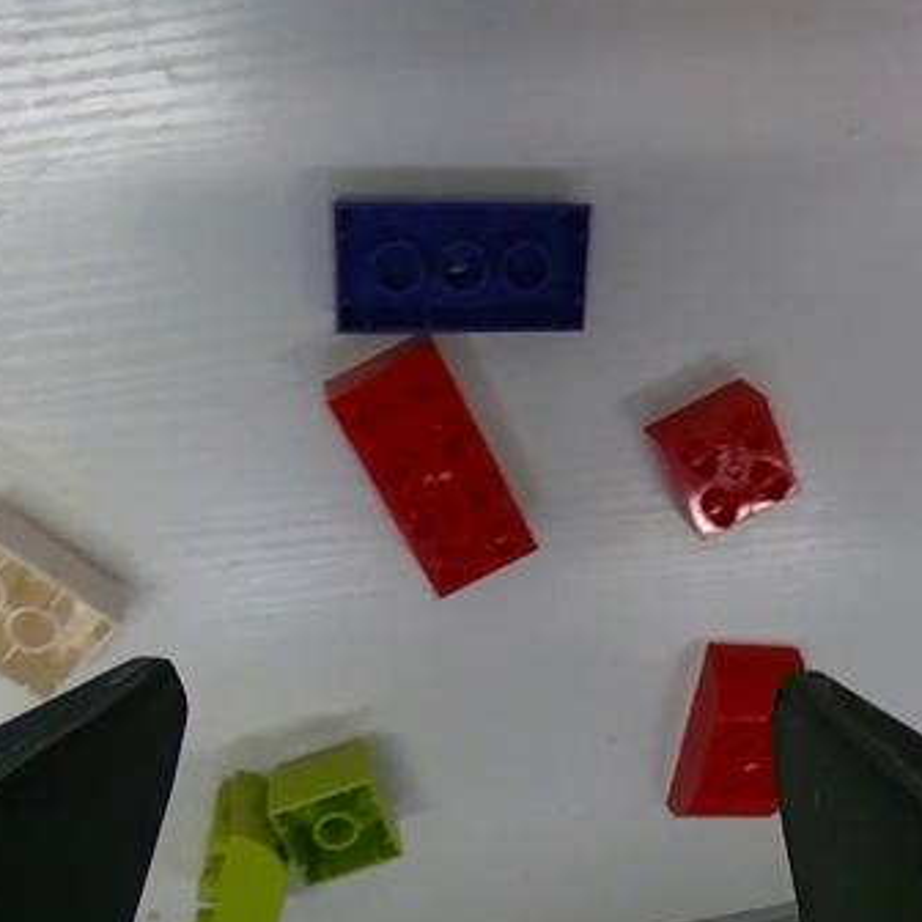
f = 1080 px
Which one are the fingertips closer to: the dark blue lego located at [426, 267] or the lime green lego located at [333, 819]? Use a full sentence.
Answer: In the comparison of the dark blue lego located at [426, 267] and the lime green lego located at [333, 819], the gripper's nearest is the dark blue lego.
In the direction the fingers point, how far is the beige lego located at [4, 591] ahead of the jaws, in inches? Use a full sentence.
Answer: Along where the gripper points, the separation between its tips and the beige lego located at [4, 591] is 3.3 in.
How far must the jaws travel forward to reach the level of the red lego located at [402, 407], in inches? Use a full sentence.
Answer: The approach-axis offset between the TCP and the red lego located at [402, 407] is 4.7 in.
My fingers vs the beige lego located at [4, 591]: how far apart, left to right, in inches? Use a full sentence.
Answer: Measured sideways from the fingers, the position of the beige lego located at [4, 591] is 4.8 in to the left.
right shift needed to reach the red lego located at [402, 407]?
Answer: Nope
